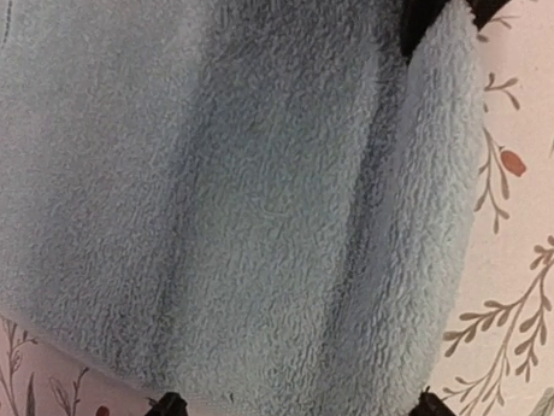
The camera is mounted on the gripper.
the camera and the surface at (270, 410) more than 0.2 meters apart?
Nope.
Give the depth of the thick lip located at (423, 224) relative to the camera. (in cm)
9.4 centimeters.
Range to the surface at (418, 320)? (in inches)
3.5 inches.
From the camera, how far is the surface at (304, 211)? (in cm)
12.5 centimeters.
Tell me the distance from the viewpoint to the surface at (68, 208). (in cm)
14.6 centimeters.
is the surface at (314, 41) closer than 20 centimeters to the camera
Yep.
